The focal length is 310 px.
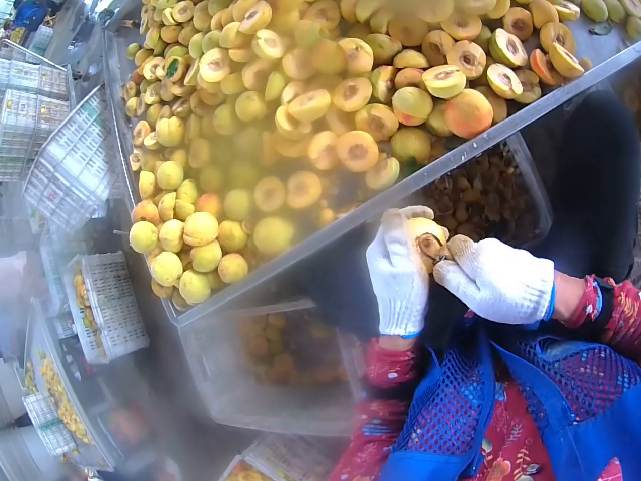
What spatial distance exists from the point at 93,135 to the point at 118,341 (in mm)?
975

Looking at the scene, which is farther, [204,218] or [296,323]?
[296,323]

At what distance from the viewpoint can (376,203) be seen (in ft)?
1.394

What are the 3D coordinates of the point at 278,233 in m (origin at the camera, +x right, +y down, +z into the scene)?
(-0.070, -0.011, 0.518)

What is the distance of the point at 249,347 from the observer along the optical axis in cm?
104.6

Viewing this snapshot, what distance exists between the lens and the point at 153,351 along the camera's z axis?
140.0cm

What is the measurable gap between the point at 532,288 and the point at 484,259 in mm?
56

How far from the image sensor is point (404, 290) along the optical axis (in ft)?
0.963

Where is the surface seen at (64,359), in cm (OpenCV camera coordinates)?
(-169.2, 78.7, 139.4)

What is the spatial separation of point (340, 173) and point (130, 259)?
137.1 cm

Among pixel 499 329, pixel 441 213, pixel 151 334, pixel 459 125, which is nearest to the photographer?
pixel 499 329

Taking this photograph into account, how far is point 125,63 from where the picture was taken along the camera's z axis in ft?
2.550

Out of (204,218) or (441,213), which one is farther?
(441,213)

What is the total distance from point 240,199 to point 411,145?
311 millimetres

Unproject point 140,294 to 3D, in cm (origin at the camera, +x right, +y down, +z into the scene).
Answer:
(-92.2, 27.8, 137.7)

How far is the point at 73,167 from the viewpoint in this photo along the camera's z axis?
2.264 ft

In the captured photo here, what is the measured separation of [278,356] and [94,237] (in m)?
1.433

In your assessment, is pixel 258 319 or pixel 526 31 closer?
pixel 526 31

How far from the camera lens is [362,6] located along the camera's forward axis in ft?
1.290

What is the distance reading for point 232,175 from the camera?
568mm

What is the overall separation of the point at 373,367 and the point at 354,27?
52.3cm

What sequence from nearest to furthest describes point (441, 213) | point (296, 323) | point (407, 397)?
point (407, 397) → point (441, 213) → point (296, 323)

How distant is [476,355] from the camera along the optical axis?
0.931 ft
